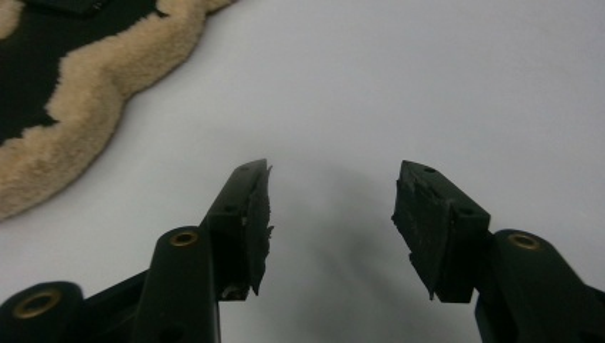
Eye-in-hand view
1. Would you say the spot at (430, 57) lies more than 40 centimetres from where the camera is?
No.
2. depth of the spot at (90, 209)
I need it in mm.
~159 millimetres.
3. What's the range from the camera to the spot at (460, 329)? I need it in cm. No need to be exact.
~13 centimetres.
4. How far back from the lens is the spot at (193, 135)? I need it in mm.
~180 millimetres.
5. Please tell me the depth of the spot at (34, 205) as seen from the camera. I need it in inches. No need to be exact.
~6 inches.
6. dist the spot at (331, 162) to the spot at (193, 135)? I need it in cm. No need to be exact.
~8 centimetres.
